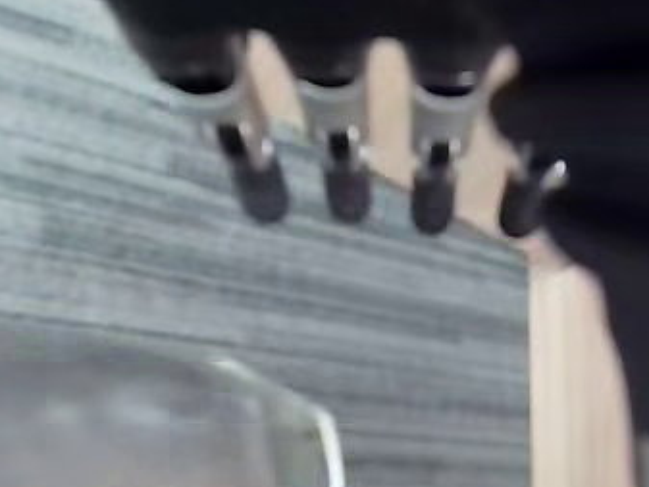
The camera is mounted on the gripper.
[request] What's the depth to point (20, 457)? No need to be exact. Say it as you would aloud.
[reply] nine centimetres
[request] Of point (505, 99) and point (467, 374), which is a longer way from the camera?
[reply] point (467, 374)
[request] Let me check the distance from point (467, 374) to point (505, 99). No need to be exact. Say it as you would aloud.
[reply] fifty centimetres
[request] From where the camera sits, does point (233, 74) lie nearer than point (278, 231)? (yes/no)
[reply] yes
